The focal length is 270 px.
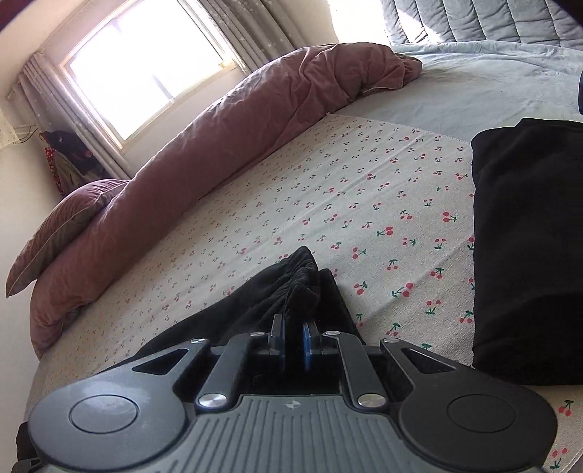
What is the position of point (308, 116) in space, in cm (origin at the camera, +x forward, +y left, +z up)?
(65.4, -3.3, 37.3)

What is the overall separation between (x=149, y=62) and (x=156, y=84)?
0.249m

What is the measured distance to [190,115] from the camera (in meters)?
2.069

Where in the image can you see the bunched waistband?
(299,277)

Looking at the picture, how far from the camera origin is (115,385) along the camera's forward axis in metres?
0.049

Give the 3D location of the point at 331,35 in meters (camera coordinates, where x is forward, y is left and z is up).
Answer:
(1.598, -0.282, 1.744)

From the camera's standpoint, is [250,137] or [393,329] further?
[250,137]

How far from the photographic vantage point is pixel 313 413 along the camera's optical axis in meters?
0.053

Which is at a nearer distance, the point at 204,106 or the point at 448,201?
the point at 448,201

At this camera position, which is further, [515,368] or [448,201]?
[448,201]

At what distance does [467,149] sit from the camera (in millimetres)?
278

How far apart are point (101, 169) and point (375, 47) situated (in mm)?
2453

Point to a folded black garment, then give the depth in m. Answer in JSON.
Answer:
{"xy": [525, 255], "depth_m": 0.125}

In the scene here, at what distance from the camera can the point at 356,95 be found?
660 millimetres

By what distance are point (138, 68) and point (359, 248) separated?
269.0cm

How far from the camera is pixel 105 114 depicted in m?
1.825

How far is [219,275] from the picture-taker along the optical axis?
366mm

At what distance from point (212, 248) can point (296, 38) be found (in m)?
2.405

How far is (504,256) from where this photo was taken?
5.48 inches
